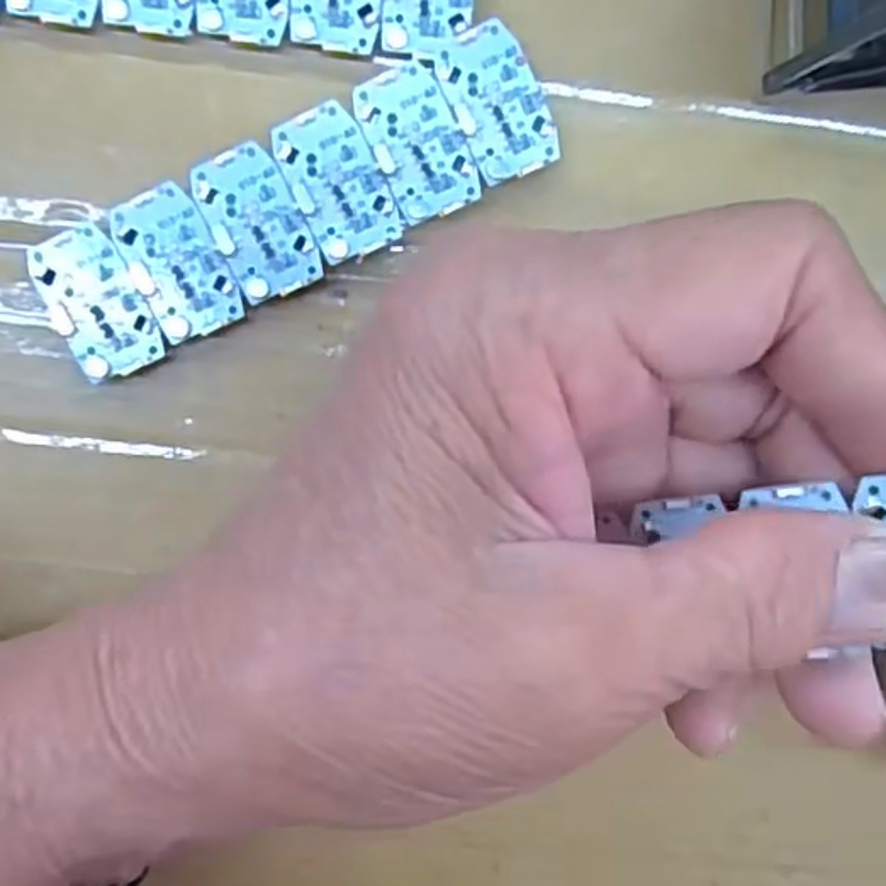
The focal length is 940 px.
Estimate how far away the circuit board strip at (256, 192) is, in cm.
19.3
